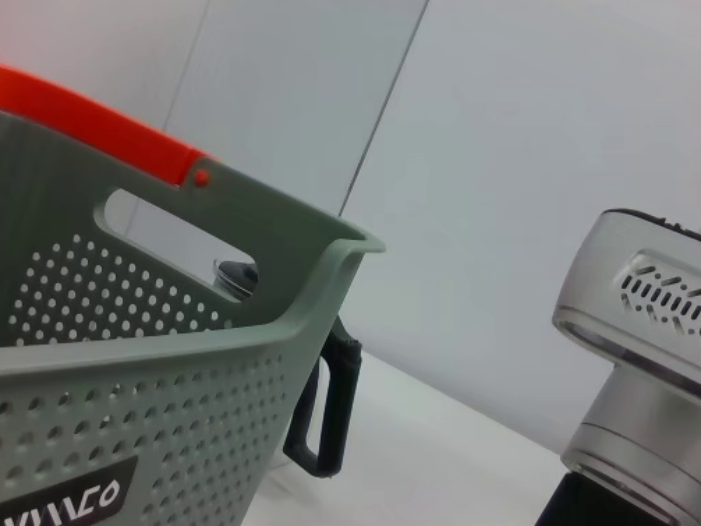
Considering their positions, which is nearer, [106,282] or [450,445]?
[106,282]

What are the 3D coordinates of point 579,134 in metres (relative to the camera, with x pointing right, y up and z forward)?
(0.230, 0.130, 0.875)

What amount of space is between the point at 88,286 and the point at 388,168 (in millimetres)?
523

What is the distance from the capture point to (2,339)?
1.579 feet

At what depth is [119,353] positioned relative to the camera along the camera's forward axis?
0.756 feet

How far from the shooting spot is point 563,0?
2.845 feet

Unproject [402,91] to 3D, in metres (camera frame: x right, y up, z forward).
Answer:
(0.056, 0.187, 0.928)

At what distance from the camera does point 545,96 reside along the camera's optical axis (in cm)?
88.2

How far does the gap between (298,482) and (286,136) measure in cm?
34.3

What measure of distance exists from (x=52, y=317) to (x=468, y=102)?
56.0 centimetres

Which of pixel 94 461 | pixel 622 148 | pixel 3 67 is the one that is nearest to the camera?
pixel 94 461

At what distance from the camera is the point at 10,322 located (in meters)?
0.480

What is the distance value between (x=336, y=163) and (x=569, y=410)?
0.354m

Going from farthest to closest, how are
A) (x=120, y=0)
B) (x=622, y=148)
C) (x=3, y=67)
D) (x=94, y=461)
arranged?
(x=622, y=148) > (x=120, y=0) > (x=3, y=67) > (x=94, y=461)

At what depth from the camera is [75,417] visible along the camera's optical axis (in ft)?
0.767

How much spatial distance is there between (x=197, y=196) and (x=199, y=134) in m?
0.239

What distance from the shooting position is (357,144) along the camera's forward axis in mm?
930

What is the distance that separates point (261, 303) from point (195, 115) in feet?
0.899

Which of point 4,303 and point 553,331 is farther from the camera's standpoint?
point 553,331

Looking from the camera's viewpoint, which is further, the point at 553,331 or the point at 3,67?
the point at 553,331

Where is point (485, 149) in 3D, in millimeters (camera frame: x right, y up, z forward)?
(142, 119, 906)

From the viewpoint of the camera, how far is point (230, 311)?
1.430ft

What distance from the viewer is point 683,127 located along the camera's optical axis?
846 millimetres
